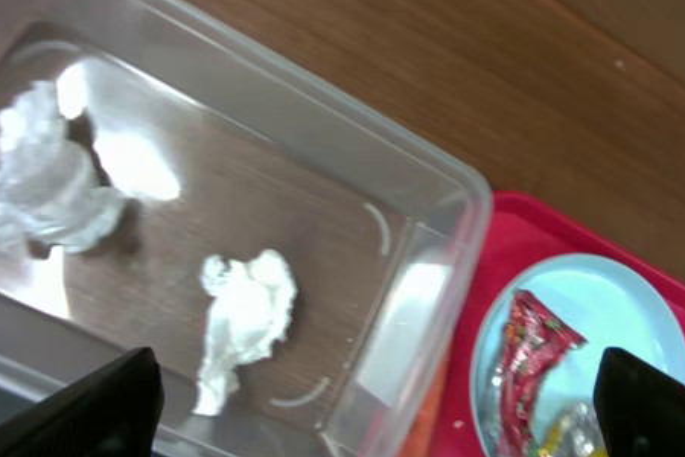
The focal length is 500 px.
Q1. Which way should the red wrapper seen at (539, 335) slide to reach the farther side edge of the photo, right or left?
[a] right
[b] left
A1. b

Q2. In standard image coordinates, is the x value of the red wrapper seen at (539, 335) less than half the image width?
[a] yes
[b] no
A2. b

